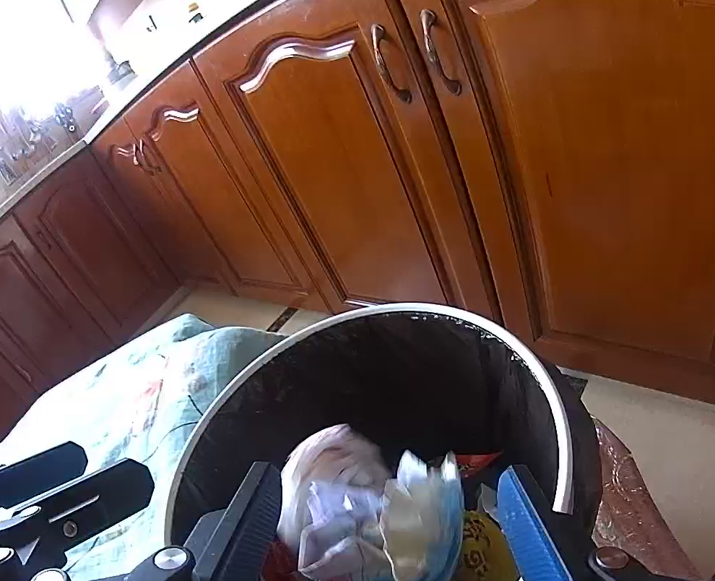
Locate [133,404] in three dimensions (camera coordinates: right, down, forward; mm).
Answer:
(-193, 91, 340)

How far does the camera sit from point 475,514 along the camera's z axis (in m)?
0.188

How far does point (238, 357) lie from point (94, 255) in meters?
1.346

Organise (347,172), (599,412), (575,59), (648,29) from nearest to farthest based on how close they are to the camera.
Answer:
(648,29) → (575,59) → (599,412) → (347,172)

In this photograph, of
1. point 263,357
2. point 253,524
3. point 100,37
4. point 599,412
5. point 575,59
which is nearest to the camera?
point 253,524

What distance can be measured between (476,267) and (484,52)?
0.345 m

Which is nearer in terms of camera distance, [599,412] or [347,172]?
[599,412]

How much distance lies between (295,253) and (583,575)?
3.137ft

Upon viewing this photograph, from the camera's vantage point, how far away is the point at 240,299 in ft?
4.430

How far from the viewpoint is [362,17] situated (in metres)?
0.501

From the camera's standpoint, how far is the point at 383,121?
61.0 cm

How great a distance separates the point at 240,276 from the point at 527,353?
1.143 meters

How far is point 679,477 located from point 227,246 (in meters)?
1.133

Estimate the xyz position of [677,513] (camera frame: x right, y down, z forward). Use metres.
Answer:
(0.439, 0.290, 0.439)

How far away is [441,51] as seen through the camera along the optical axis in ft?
1.594

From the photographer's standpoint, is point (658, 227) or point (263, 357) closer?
point (263, 357)

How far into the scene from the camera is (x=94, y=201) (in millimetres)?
1363

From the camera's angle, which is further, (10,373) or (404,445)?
(10,373)

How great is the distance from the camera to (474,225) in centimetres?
64.5

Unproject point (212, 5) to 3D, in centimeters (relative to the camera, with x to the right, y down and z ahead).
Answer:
(-40.3, -80.0, 100.7)

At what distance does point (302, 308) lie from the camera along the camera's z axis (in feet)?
3.746

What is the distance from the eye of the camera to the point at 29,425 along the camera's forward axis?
0.434 meters

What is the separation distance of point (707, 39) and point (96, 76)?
7.460 feet
